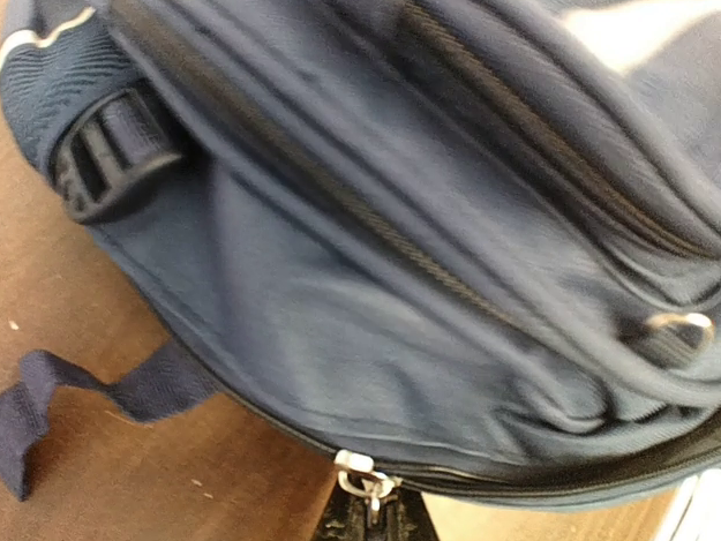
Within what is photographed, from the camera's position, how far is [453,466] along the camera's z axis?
0.254 ft

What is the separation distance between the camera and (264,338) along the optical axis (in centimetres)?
7.7

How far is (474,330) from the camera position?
0.069 metres

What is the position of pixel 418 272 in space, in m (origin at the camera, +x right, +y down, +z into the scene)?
(0.010, 0.000, 0.067)

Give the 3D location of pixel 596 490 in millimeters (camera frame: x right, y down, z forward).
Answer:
(62, 57, 77)

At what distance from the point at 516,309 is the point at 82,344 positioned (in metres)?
0.139

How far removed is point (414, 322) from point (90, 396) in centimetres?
11.8

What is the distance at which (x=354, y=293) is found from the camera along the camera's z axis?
0.071 m

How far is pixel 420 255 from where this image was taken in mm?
65

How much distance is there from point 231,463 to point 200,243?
7.8cm

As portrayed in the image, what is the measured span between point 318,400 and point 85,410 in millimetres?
96

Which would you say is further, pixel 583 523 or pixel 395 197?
pixel 583 523

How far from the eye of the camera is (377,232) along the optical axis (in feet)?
0.215

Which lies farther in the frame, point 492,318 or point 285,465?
point 285,465

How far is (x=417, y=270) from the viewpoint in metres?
0.067

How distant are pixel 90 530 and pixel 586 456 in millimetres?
162

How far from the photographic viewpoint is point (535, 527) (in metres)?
0.122

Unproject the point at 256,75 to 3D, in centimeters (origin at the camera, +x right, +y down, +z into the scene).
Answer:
(-1.8, -3.3, 5.8)

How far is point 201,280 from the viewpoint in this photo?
0.082 m

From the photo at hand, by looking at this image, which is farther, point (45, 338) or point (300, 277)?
point (45, 338)

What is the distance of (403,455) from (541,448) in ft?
0.105
